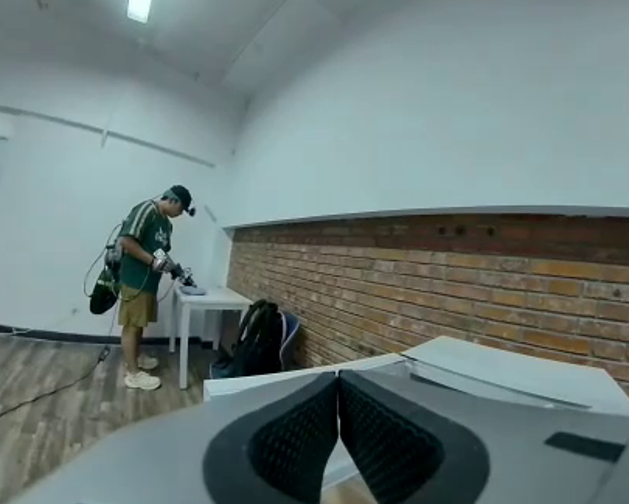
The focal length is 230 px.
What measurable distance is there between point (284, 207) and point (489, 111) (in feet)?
4.016

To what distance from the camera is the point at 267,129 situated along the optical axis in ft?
6.571

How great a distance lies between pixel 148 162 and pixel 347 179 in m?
2.171

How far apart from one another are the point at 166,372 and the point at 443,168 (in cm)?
242.3

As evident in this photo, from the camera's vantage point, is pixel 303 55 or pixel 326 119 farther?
pixel 303 55

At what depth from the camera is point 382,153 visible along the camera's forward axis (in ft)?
3.234

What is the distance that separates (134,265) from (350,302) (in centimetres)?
154.2

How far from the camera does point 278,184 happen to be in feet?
5.403

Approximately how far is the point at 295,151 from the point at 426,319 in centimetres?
132.1

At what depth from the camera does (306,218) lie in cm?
136.5

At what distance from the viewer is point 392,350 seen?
3.090 ft

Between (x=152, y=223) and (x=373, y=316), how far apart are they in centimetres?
167.1

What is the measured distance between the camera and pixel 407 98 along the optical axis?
0.918 meters

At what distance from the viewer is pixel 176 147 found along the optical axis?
2.228 m

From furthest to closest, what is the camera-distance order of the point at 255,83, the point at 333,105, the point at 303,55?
the point at 255,83, the point at 303,55, the point at 333,105

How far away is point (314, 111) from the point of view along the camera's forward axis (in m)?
1.471

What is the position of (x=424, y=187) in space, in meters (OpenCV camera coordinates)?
(0.411, -0.246, 0.810)

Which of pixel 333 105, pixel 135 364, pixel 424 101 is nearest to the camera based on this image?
pixel 424 101

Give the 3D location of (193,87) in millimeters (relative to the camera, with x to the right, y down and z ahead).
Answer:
(-1396, -1867, 2232)

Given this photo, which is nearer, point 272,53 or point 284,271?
point 284,271

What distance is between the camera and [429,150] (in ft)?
2.666

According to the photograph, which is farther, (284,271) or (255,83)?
(255,83)

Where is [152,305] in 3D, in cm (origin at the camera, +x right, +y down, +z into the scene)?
(-125.8, 40.3, 160.9)
